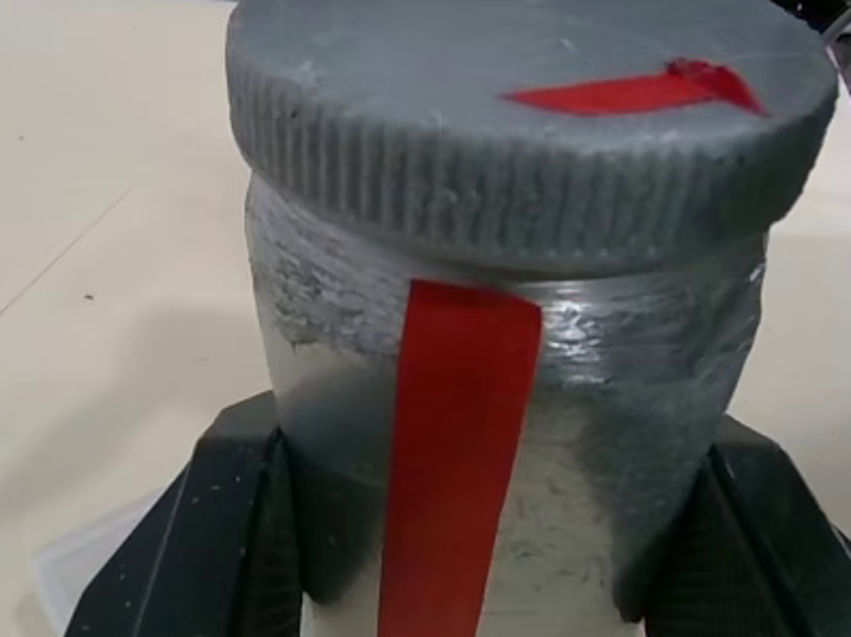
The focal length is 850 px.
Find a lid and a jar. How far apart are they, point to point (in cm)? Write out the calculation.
Lid: pixel (530, 89), depth ≈ 5.7 cm
Jar: pixel (504, 490), depth ≈ 6.5 cm
Gap across the image ≈ 2.8 cm
Depth gap = 6.5 − 5.7 = 0.8 cm
Straight-line distance = √(gap across the image² + depth gap²) = √(2.8² + 0.8²) = 2.9 cm
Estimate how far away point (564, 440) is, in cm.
6.3
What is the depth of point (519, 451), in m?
0.063
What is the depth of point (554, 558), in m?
0.070
